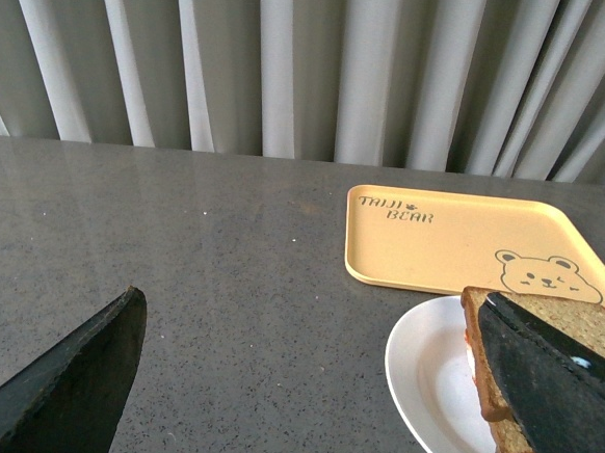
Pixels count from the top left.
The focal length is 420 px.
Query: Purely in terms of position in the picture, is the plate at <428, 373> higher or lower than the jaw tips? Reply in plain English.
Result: In the picture, the plate at <428, 373> appears lower than the jaw tips.
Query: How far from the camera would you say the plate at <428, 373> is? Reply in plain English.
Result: Along the camera's viewing axis, the plate at <428, 373> is 361 millimeters out.
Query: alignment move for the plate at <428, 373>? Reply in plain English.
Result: To point right at the plate at <428, 373>, I need to shift 129 millimeters right and 231 millimeters down.
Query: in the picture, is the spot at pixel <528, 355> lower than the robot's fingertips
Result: Yes.
